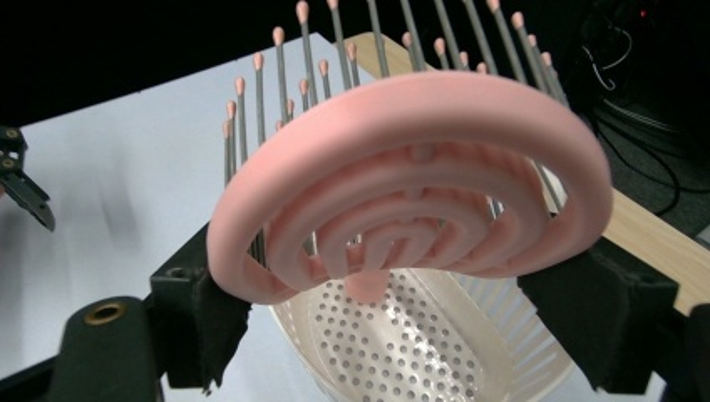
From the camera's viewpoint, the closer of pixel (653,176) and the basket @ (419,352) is the basket @ (419,352).
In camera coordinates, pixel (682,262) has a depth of 0.293 meters.
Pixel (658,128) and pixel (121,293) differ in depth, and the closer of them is pixel (121,293).
